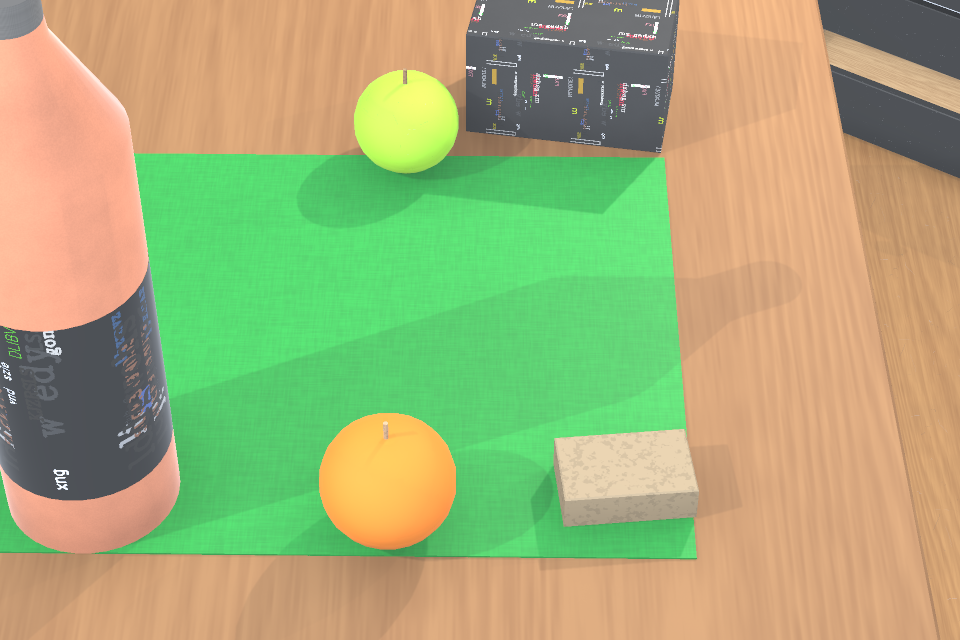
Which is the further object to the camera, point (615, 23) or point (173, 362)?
point (615, 23)

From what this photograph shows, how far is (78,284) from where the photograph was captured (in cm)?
94.5

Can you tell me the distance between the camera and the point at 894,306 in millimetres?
2403

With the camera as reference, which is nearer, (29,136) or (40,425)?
(29,136)

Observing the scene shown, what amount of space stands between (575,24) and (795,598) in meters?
0.39

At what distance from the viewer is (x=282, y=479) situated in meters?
1.10

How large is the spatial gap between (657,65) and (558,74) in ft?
0.20

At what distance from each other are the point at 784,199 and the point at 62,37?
0.48 meters

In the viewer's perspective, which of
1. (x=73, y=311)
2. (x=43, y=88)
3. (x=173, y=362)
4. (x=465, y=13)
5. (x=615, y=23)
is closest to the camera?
(x=43, y=88)

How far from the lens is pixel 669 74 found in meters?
1.28

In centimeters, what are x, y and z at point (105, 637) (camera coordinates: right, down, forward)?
(-18.1, 15.3, 102.9)

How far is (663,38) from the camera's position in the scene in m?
1.25

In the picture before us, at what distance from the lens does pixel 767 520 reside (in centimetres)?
108.3

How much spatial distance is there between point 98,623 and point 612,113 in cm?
45.0

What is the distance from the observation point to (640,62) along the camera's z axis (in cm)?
124.9

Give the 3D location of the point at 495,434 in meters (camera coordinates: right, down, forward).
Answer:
(0.008, 0.060, 1.125)

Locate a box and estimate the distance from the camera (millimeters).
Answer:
[572, 70], 1261 millimeters

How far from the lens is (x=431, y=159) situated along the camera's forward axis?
125.4 cm
